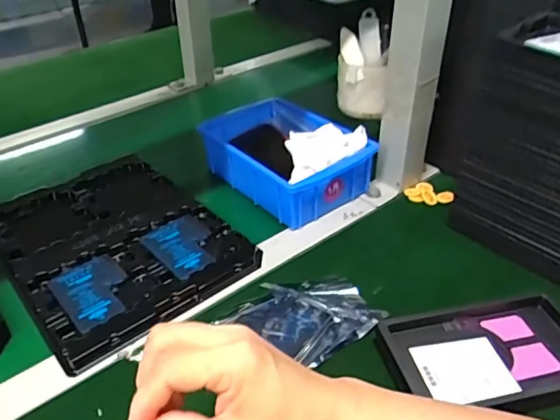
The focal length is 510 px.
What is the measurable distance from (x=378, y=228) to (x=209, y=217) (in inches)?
7.59

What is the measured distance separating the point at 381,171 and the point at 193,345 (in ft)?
1.356

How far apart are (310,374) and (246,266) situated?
22.2 centimetres

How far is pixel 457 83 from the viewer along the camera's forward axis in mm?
610

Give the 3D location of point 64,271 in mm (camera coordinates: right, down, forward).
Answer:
(-220, 63, 512)

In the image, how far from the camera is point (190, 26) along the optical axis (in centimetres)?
87.6

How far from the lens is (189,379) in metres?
0.265

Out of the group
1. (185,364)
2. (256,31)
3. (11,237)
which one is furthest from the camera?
(256,31)

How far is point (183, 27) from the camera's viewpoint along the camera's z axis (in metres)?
0.883

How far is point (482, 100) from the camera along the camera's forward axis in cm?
49.1

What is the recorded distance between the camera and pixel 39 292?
1.601ft

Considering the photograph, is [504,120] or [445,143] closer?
[504,120]

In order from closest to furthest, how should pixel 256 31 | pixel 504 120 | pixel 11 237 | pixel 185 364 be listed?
1. pixel 185 364
2. pixel 504 120
3. pixel 11 237
4. pixel 256 31

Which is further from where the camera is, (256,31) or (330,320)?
(256,31)

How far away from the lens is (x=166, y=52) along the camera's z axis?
3.423 feet

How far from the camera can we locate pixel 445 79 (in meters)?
0.628

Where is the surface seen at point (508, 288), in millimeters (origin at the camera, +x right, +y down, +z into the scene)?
(218, 75, 492)

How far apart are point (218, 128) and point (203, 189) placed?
0.084m

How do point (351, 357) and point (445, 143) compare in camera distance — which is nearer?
point (351, 357)

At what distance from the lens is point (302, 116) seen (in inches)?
27.00

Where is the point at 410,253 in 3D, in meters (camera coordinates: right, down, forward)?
(0.140, 0.046, 0.546)

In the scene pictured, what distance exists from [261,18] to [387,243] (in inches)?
36.06

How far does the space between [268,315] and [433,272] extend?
7.06 inches
